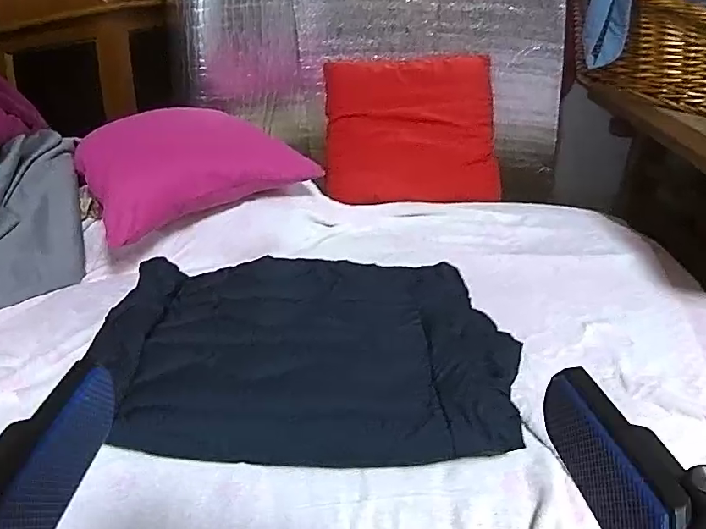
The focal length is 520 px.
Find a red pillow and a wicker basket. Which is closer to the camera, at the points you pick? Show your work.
Red pillow: pixel (409, 133), depth ≈ 115.6 cm
Wicker basket: pixel (671, 48), depth ≈ 75.7 cm
Comparison: 75.7 < 115.6
Closer: wicker basket
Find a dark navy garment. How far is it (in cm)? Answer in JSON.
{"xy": [307, 361], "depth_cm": 54.1}
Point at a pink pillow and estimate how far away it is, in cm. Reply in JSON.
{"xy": [180, 167], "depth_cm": 85.8}
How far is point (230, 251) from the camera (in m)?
0.90
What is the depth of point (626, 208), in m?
1.28
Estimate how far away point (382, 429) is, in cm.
48.3
